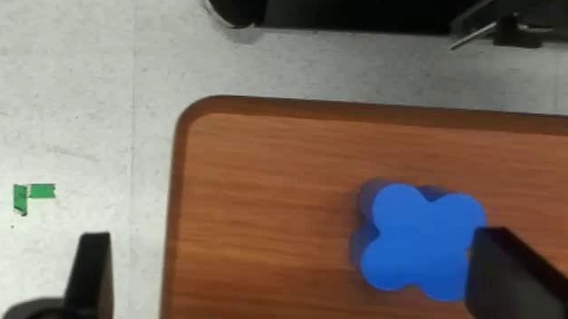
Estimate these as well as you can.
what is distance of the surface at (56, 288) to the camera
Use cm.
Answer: Roughly 106.5 centimetres.
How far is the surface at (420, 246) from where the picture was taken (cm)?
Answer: It's roughly 23.7 centimetres from the lens.
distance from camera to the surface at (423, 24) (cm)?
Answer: The camera is 101.7 centimetres from the surface at (423, 24).
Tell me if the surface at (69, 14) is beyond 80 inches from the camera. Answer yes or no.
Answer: No.
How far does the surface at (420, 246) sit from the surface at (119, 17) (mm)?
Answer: Roughly 911 millimetres.
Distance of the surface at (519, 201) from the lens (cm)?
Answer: Roughly 27.4 centimetres.
